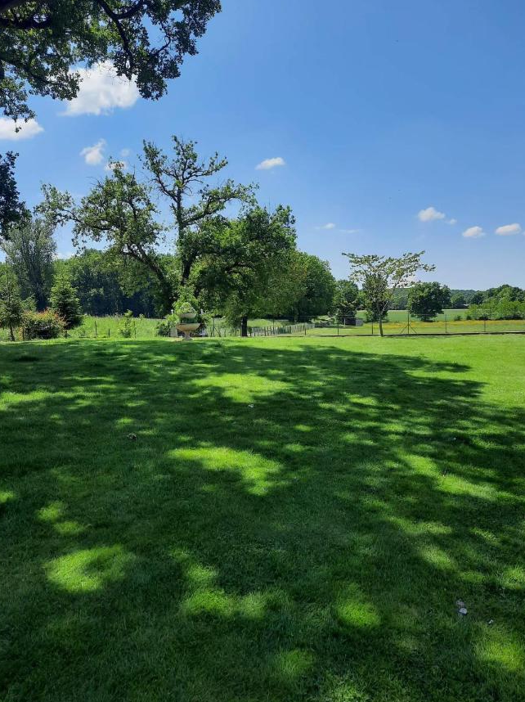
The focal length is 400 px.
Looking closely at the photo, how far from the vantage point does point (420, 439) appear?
5.21 m

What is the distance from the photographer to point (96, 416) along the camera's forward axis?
569 cm

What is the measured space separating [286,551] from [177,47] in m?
13.0

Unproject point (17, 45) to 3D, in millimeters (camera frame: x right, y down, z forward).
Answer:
(-7361, -9188, 12345)

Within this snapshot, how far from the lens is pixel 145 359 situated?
10.3 metres

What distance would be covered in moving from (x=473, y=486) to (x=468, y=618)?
1.89 m

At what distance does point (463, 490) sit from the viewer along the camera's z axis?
3.82 m

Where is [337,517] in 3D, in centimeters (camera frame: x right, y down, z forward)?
(61, 136, 328)

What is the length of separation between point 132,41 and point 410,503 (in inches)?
545

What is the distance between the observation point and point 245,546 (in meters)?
2.86

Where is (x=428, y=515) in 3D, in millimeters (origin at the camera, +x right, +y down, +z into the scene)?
(1392, 1376, 3349)

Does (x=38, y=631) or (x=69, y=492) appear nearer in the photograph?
(x=38, y=631)

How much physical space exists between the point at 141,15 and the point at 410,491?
13.6m

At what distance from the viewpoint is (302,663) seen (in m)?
1.96

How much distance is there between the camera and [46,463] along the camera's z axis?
412 centimetres

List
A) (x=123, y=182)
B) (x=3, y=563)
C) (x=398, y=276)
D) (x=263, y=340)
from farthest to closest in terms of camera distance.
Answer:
(x=398, y=276), (x=123, y=182), (x=263, y=340), (x=3, y=563)

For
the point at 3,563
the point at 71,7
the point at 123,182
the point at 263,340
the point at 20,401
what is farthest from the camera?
the point at 123,182

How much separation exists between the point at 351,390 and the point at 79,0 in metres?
12.2

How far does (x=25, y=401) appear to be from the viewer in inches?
246

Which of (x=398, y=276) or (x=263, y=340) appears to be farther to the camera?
(x=398, y=276)

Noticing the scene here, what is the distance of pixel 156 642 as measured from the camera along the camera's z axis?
204 centimetres

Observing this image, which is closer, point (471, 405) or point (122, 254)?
point (471, 405)

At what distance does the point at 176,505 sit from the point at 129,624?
1249 mm
